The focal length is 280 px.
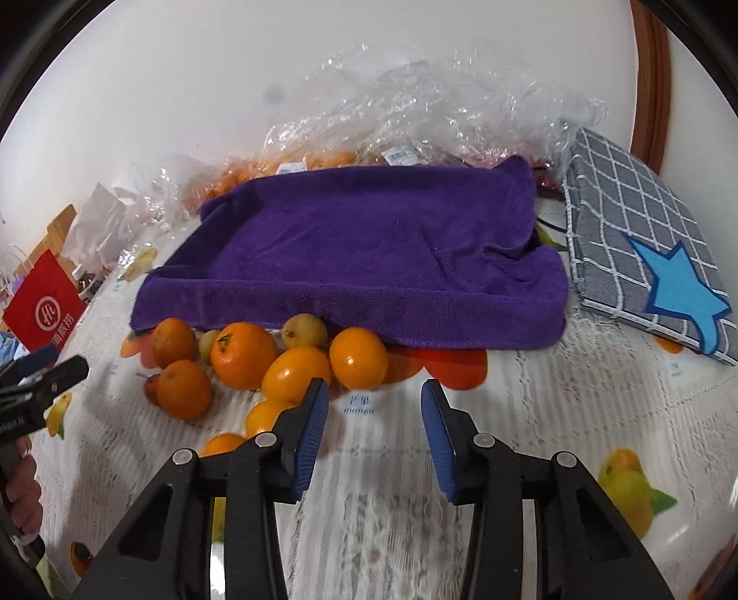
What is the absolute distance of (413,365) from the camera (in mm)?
167

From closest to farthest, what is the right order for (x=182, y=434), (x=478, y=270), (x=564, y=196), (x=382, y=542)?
(x=382, y=542), (x=182, y=434), (x=478, y=270), (x=564, y=196)

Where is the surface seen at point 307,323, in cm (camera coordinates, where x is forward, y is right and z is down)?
(16.6, -4.0, 0.6)

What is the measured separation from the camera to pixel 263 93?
0.349 metres

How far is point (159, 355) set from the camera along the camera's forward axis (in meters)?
0.164

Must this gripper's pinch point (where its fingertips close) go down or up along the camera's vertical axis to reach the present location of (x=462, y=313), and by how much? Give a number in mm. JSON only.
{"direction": "up", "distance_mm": 37}

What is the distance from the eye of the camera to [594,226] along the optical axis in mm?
208

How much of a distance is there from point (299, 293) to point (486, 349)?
12.1 centimetres

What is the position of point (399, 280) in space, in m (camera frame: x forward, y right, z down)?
(0.212, 0.019, -0.025)

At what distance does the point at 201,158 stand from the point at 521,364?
62.5cm

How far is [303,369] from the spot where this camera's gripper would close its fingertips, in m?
0.042

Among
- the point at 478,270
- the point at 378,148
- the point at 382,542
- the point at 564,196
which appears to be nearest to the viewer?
the point at 382,542

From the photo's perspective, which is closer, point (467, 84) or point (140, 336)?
point (140, 336)

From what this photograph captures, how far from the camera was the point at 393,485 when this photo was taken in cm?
12.2

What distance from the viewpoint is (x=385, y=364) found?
154 millimetres

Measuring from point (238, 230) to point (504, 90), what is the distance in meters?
0.356

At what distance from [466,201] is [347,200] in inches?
5.34

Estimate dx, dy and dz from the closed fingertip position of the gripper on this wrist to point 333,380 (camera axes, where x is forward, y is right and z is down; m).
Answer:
(0.038, -0.026, 0.003)

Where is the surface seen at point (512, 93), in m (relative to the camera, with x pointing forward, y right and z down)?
(0.220, 0.156, -0.248)

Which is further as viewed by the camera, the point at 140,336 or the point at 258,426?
the point at 140,336

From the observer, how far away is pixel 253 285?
17.8 centimetres

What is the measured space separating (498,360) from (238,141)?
53.9 centimetres

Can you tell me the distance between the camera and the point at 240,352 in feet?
0.483

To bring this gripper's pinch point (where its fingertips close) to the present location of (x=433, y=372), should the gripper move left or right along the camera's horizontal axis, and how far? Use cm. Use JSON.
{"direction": "right", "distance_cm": 3.3}

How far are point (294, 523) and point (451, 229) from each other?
0.256 meters

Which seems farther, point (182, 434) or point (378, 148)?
point (378, 148)

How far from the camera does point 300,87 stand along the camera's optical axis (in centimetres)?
32.4
